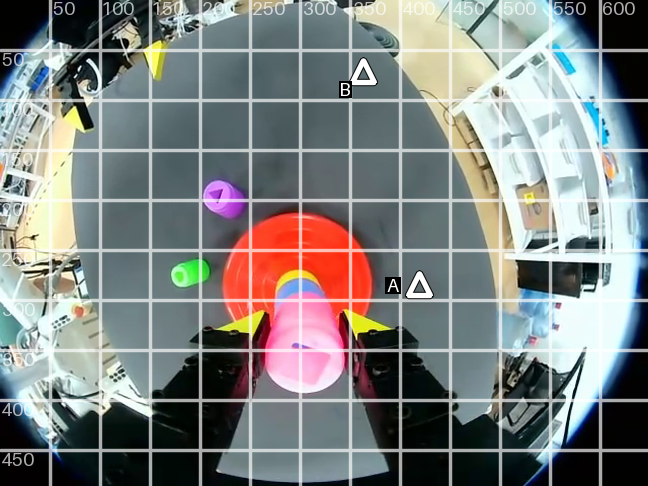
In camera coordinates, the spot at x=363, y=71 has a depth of 26 centimetres.
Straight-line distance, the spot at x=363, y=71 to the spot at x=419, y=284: 33 centimetres.
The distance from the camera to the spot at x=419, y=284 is 25 centimetres.
